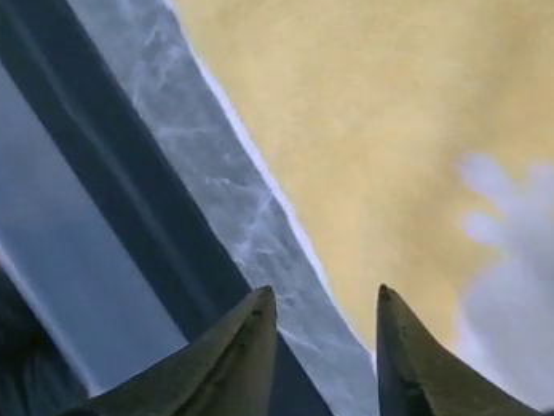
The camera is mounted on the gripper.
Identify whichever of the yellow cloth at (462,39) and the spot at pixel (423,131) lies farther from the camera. Of the yellow cloth at (462,39) and the spot at pixel (423,131), the camera is farther from the spot at pixel (423,131).
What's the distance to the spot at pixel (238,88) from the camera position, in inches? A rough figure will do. The distance from the camera to the spot at pixel (238,88) is 9 in.
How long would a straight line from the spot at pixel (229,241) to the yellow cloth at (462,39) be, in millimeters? The spot at pixel (229,241) and the yellow cloth at (462,39) sit about 179 mm from each other.
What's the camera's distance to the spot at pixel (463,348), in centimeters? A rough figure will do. Measured from the camera, the spot at pixel (463,348) is 21 cm away.
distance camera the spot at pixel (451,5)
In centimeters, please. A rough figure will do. Measured from the camera, the spot at pixel (451,5) is 15 cm away.
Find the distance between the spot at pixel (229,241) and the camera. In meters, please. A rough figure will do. From the lens, the spot at pixel (229,241) is about 0.31 m away.
